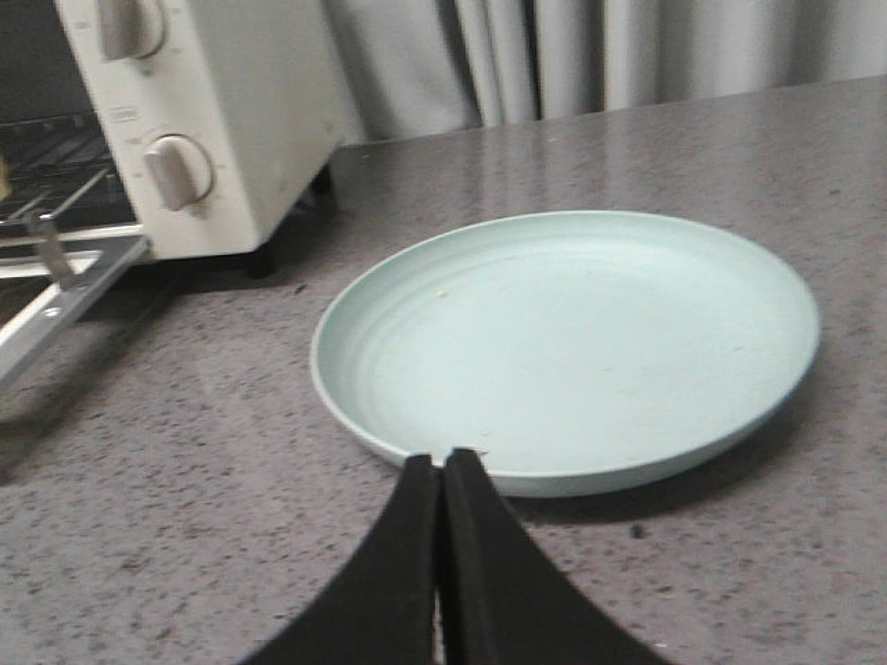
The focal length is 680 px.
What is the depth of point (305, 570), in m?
0.218
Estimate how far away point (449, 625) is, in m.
0.091
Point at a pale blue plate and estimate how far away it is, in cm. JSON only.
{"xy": [599, 349], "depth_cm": 29.3}
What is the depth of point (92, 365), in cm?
35.3
